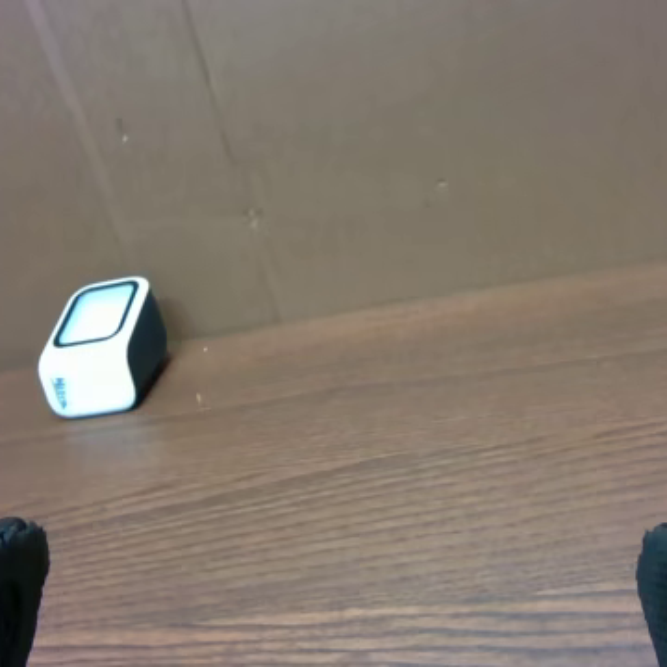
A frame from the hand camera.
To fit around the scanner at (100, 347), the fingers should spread 12.0 cm.
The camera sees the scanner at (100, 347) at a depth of 54.0 cm.
